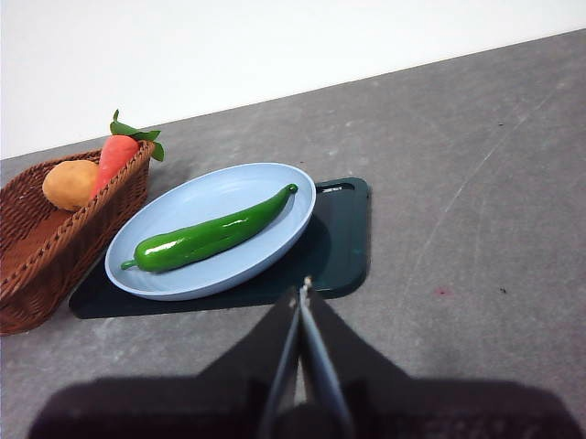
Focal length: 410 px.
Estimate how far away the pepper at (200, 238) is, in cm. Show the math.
True size ≈ 15.0 cm
Opposite edges: (122, 269), (283, 207)
Size in pixels = √((283 − 122)² + (269 − 207)²) = 173 px
Depth = focal length × true size ÷ size in pixels = 410 × 15.0 ÷ 173 = 35.5 cm
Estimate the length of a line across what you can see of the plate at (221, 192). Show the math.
True size ≈ 18.5 cm
Opposite edges: (110, 280), (314, 186)
Size in pixels = √((314 − 110)² + (280 − 186)²) = 225 px
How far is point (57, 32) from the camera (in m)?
0.721
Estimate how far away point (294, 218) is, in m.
0.374
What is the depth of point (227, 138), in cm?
63.1
